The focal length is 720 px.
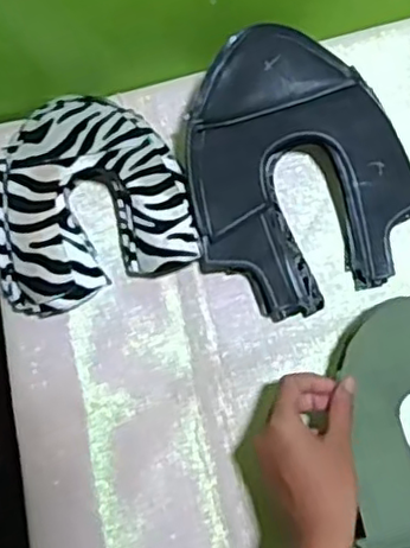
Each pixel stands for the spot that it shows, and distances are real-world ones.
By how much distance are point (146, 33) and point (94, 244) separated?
198 millimetres

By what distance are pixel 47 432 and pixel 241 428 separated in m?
0.162

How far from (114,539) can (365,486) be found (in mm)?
201

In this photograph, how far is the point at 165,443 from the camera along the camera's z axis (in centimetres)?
64.6

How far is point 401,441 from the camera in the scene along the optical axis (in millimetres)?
586

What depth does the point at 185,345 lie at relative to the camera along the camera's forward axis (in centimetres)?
66.2

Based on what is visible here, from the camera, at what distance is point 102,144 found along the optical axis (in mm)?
639

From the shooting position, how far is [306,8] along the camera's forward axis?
0.643 meters

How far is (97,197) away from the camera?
2.270 ft

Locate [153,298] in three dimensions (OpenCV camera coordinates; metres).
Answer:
(-0.044, 0.019, 0.673)

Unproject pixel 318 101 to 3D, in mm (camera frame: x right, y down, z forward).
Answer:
(96, -147, 601)

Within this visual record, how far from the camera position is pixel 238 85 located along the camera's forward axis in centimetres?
59.6

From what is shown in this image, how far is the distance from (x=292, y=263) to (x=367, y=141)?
127 millimetres

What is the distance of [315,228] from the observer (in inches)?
26.01

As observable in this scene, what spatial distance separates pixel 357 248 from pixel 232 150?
0.139m

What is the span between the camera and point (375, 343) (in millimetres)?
589

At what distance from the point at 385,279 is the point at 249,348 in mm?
133

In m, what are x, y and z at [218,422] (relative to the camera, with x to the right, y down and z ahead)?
(0.015, 0.121, 0.643)
